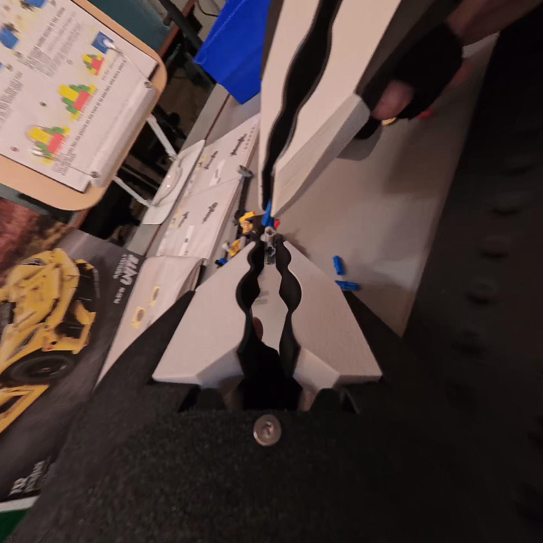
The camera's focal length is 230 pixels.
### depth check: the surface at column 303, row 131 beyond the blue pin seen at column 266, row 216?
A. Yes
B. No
B

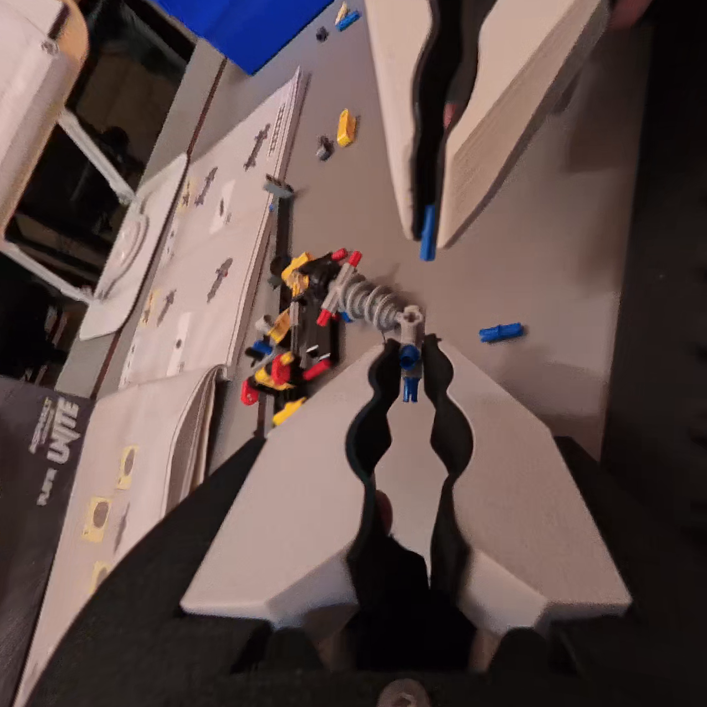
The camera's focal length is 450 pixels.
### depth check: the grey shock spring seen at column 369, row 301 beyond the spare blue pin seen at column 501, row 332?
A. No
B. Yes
B

